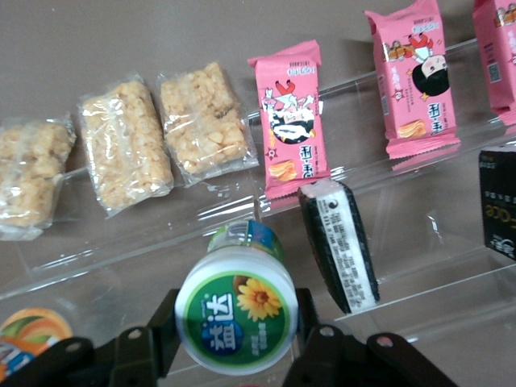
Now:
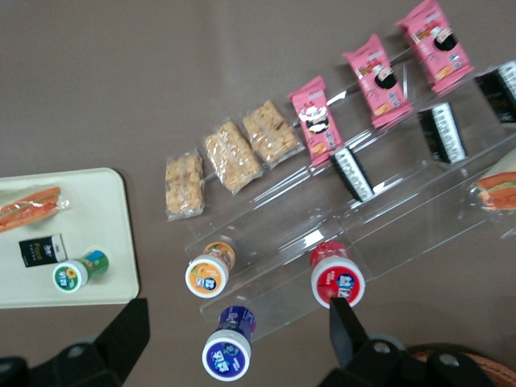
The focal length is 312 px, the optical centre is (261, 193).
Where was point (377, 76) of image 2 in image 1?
[419, 68]
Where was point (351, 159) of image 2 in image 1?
[347, 217]
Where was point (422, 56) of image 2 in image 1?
[502, 55]
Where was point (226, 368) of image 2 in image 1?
out of view
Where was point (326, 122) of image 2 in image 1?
[307, 125]
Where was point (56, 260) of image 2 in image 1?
out of view
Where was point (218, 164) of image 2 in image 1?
[97, 153]
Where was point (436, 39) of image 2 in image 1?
out of view
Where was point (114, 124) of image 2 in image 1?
out of view
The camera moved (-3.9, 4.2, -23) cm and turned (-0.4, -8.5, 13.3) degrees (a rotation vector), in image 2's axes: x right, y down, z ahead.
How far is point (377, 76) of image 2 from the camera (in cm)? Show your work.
Same point in image 1: (419, 68)
Lens distortion: small
With the camera's turn undone = (419, 68) rotated by (0.4, 8.5, -13.3) degrees = (445, 13)
Parallax in x = 445 − 377 = 68 px
Pixels from centre = 445 − 261 = 184 px
Depth = (focal length × move right − pixels from centre × move ahead) / parallax = (312 × (-3.9) − 184 × (-23)) / 68 = (-1216.8 − (-4232)) / 68 = 3015.2 / 68 = 44.3 cm
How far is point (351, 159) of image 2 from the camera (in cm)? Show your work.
Same point in image 1: (347, 217)
Lens distortion: small
With the camera's turn undone = (347, 217) rotated by (0.4, 8.5, -13.3) degrees = (402, 189)
Parallax in x = 402 − 351 = 51 px
Pixels from centre = 402 − 261 = 141 px
Depth = (focal length × move right − pixels from centre × move ahead) / parallax = (312 × (-3.9) − 141 × (-23)) / 51 = (-1216.8 − (-3243)) / 51 = 2026.2 / 51 = 39.7 cm
